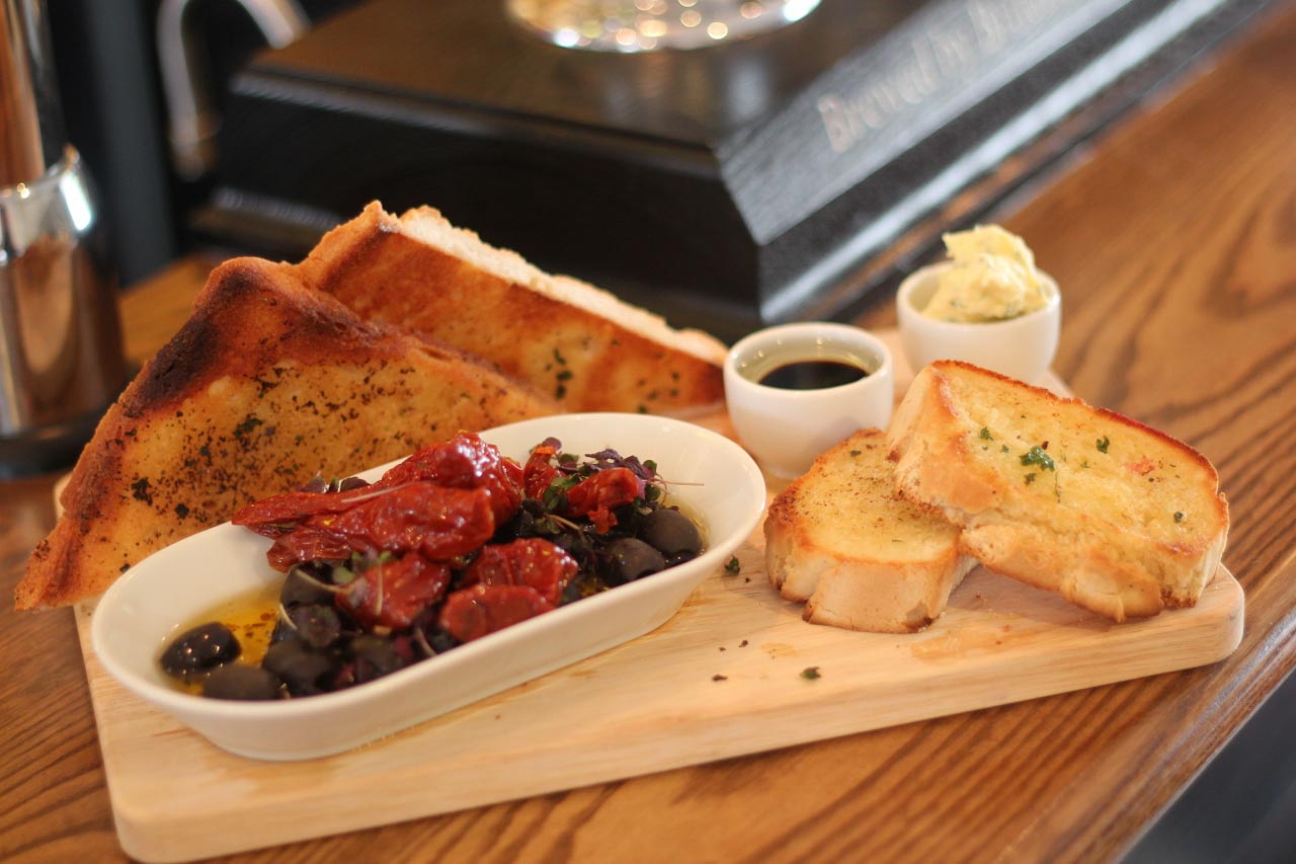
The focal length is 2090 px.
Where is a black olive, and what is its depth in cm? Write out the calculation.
Location: (199, 650)
Endpoints: (162, 664), (234, 637)
Span in pixels = √((234 - 162)² + (664 - 637)²) = 77 px
Real span ≈ 2.3 cm
Distance = focal length · real span / span in pixels = 2090 · 2.3 / 77 = 62.4 cm
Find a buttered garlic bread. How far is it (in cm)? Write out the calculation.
Location: (861, 544)
Endpoints: (794, 481), (936, 617)
Span in pixels = √((936 - 794)² + (617 - 481)²) = 197 px
Real span ≈ 6.1 cm
Distance = focal length · real span / span in pixels = 2090 · 6.1 / 197 = 64.7 cm
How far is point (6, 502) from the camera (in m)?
0.79
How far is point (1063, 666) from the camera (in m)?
0.64
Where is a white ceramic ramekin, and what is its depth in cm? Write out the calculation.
Location: (805, 410)
Endpoints: (731, 419), (891, 361)
Span in pixels = √((891 - 731)² + (419 - 361)²) = 170 px
Real span ≈ 5.9 cm
Distance = focal length · real span / span in pixels = 2090 · 5.9 / 170 = 72.5 cm
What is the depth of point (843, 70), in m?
0.88
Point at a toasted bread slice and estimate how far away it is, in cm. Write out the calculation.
Location: (254, 421)
Endpoints: (17, 590), (457, 351)
Span in pixels = √((457 - 17)² + (590 - 351)²) = 501 px
Real span ≈ 16.7 cm
Distance = focal length · real span / span in pixels = 2090 · 16.7 / 501 = 69.7 cm
